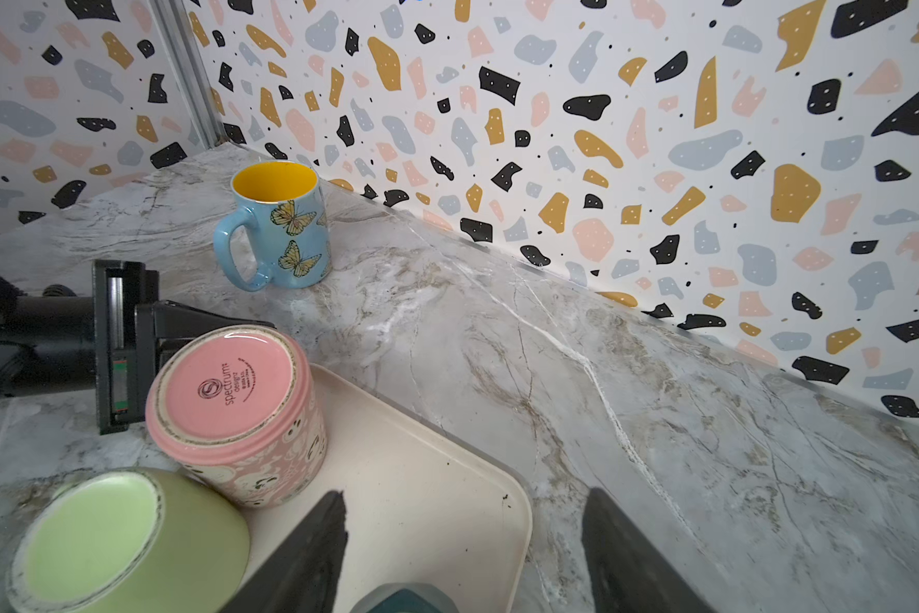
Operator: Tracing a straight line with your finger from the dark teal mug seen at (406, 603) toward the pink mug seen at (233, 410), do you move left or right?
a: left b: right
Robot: a
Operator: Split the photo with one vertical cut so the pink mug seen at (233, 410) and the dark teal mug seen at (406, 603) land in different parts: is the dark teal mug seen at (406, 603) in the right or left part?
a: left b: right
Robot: b
